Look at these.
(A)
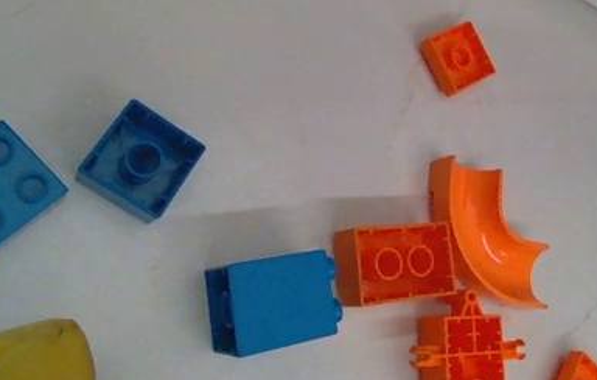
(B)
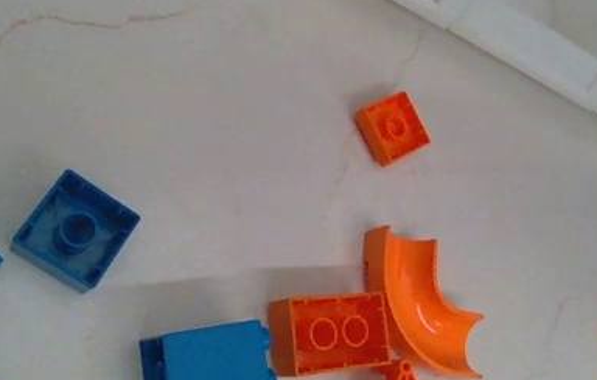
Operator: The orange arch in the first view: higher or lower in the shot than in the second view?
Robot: Higher.
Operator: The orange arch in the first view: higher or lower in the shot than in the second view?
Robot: Higher.
